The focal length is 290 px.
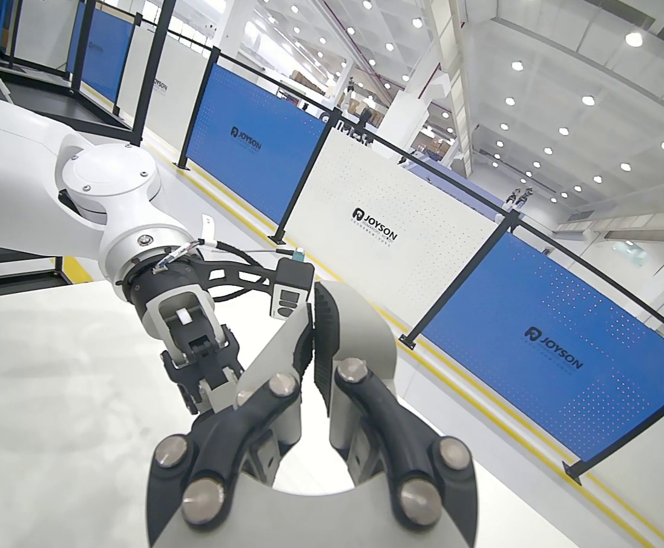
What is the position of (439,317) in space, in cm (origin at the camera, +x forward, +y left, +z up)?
(137.8, -49.0, -19.6)

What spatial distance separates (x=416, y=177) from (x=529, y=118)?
12.171ft

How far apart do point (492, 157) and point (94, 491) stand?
5.885 meters

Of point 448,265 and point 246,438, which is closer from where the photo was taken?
point 246,438

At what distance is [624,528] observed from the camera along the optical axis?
5.618ft

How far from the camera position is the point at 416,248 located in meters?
1.332

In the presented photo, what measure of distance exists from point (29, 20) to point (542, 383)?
3.845 meters

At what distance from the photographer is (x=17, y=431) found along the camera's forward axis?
0.832 ft

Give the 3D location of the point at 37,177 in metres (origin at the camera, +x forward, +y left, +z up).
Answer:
(0.199, 0.211, 0.070)

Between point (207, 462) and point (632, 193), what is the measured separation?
5.656 metres

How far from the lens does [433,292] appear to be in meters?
1.342

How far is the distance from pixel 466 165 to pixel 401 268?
4.161 meters

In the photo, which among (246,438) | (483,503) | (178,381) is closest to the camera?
(246,438)

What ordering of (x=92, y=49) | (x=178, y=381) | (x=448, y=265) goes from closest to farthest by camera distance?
(x=178, y=381) < (x=448, y=265) < (x=92, y=49)

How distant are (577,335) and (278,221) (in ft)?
4.732

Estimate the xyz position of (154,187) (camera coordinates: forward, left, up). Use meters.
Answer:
(0.253, 0.155, 0.076)

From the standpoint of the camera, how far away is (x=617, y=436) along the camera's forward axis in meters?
1.204

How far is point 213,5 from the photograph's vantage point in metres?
3.268

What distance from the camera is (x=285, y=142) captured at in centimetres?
145.7

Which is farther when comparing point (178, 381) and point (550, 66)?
point (550, 66)

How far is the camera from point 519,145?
450.9cm

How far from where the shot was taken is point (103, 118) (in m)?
0.639

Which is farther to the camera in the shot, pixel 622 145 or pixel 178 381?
pixel 622 145
